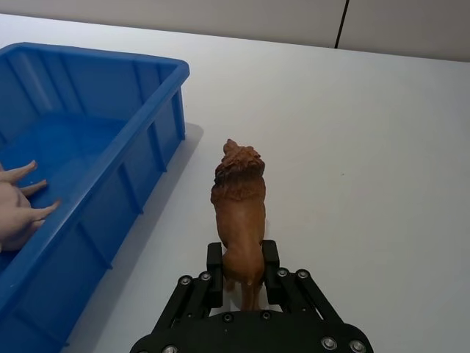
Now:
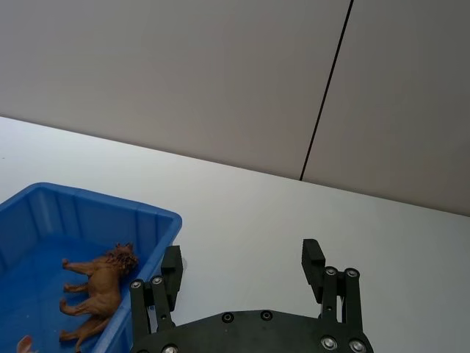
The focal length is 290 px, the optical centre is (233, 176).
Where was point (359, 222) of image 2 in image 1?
[410, 84]
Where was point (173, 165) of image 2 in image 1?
[183, 44]
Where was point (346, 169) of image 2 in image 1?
[394, 25]
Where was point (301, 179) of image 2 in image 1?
[336, 46]
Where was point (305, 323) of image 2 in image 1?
on the gripper
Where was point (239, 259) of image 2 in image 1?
[265, 124]
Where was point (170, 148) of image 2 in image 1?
[179, 28]
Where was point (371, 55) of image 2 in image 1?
out of view
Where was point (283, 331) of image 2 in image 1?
on the gripper
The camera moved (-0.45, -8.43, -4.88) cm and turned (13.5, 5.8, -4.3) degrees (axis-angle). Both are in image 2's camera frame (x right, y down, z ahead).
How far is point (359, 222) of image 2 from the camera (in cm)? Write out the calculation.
Same point in image 1: (410, 84)
Lens distortion: small
Corrected for the turn = (410, 84) rotated by (-13.5, -5.8, 4.3) degrees = (369, 169)
Shift in y = 169 − 222 = -53 px
Pixels from centre = 169 − 176 = -7 px
Depth = (focal length × move down − pixels from centre × move ahead) / shift = (290 × (-8.43) − (-7) × (-4.88)) / (-53) = (-2444.7 − 34.16) / (-53) = -2478.86 / (-53) = 46.8 cm
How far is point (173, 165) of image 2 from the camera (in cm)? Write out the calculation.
Same point in image 1: (183, 44)
Lens distortion: small
Corrected for the turn = (183, 44) rotated by (-13.5, -5.8, 4.3) degrees = (164, 114)
Shift in y = 114 − 165 = -51 px
Pixels from centre = 114 − 176 = -62 px
Depth = (focal length × move down − pixels from centre × move ahead) / shift = (290 × (-8.43) − (-62) × (-4.88)) / (-51) = (-2444.7 − 302.56) / (-51) = -2747.26 / (-51) = 53.9 cm
